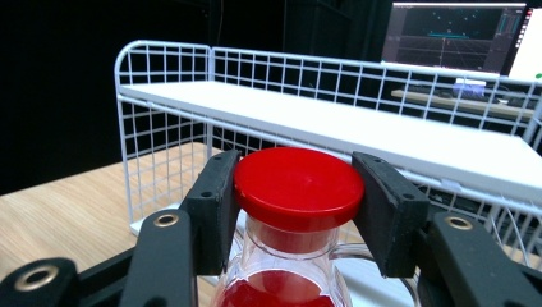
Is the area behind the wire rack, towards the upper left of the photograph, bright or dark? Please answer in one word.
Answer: Dark
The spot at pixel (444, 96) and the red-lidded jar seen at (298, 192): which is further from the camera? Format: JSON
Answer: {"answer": "spot at pixel (444, 96)"}
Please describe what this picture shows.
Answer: A black gripper holds a clear container with a red lid and red contents in front of a white wire rack on a wooden surface, with a screen visible in the background.
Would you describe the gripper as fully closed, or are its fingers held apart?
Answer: The gripper is not fully closed, as its fingers are held apart by the object between them.
